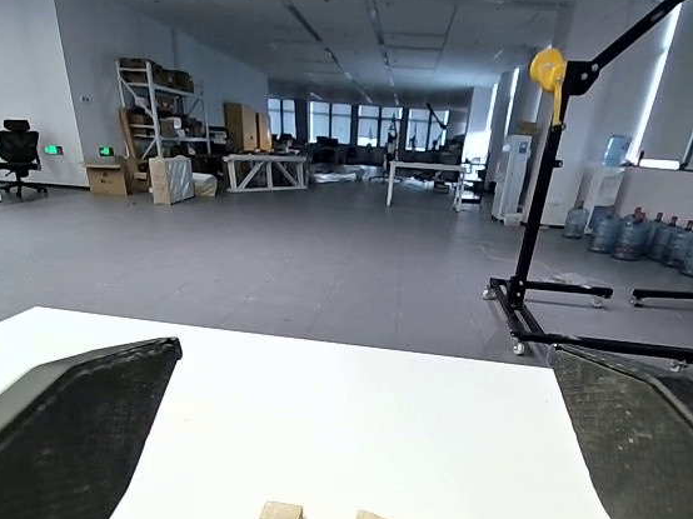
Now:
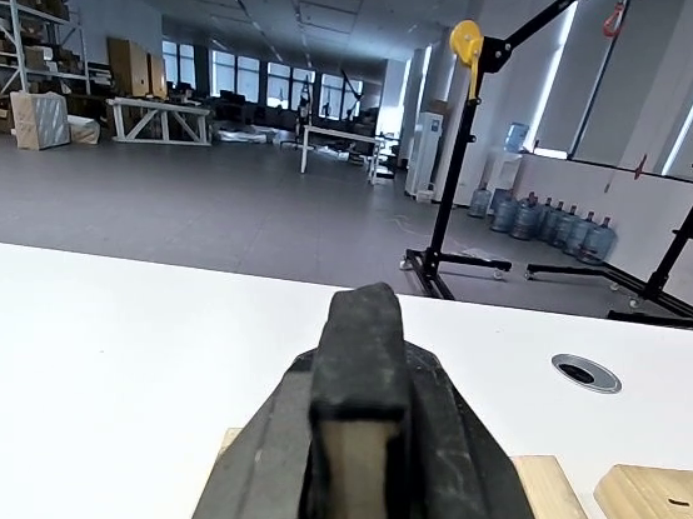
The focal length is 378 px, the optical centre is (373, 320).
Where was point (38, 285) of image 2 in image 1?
hidden
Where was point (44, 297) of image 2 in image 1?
hidden
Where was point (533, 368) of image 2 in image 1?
hidden
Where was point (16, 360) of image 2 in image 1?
hidden
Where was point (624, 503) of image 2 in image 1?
out of view
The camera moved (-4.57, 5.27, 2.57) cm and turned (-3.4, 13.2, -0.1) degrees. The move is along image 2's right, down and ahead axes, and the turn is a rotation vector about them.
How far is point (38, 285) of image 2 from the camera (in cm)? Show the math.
Same point in image 1: hidden, so can't triangulate
Depth by eye ≈ 31.8 cm
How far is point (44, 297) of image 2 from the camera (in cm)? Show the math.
Same point in image 1: hidden, so can't triangulate
Depth by eye ≈ 30.5 cm
